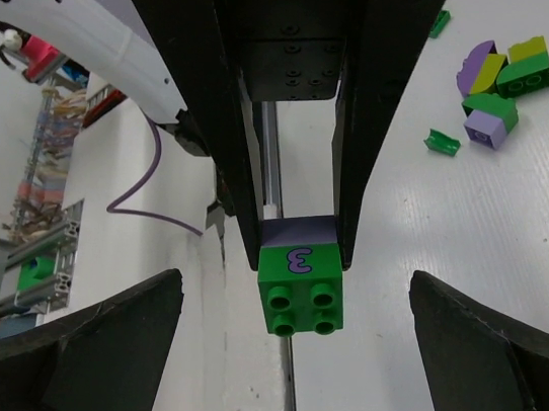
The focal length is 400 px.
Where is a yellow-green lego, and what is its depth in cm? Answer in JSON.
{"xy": [495, 62], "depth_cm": 39.6}
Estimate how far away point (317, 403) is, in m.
0.422
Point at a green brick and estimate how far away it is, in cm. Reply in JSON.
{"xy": [299, 276], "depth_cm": 14.6}
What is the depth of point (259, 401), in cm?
45.7
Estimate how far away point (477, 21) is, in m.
0.459
